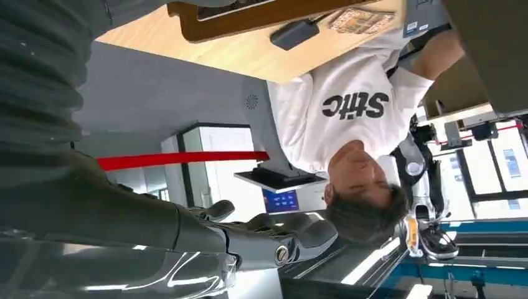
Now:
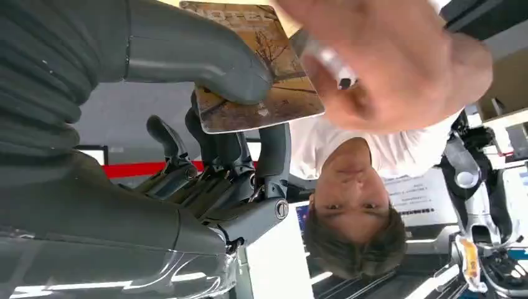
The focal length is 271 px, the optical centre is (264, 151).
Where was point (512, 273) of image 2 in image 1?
[440, 241]
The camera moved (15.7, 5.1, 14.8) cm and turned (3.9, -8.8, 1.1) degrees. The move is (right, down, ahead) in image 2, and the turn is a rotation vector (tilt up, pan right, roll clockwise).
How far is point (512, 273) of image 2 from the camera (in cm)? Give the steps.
Match in image 1: (440, 241)
Lens distortion: small
Corrected for the turn = (440, 241) rotated by (-3.9, 8.8, -1.1) degrees = (515, 271)
Shift in x = 515 − 512 = 3 px, too small to triangulate
Depth ≈ 142.7 cm
